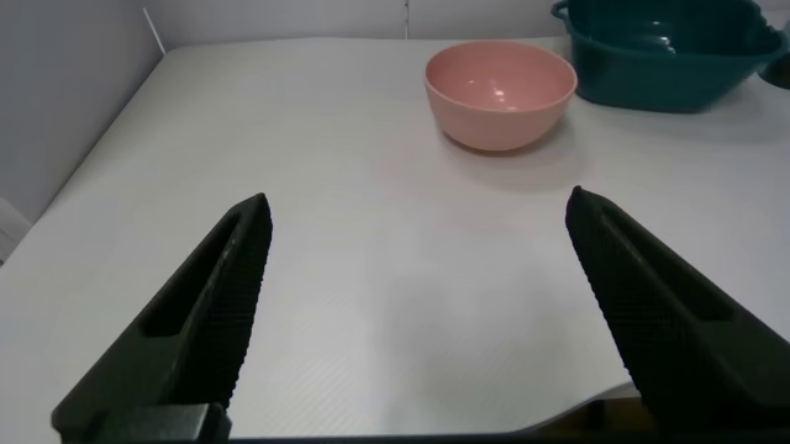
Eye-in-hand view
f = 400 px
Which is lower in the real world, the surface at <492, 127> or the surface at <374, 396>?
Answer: surface at <374, 396>
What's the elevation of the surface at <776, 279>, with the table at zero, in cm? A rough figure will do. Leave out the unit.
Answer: 0
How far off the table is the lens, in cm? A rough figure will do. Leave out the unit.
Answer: 25
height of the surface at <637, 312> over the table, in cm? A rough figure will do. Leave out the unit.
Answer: 17
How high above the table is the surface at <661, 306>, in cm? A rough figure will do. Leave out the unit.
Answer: 18
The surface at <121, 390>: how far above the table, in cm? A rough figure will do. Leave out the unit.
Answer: 19
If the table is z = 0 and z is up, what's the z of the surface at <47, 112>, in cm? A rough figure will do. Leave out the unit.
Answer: 6
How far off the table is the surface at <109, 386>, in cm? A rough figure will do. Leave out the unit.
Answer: 19
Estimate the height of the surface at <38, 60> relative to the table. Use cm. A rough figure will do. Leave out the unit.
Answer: 9
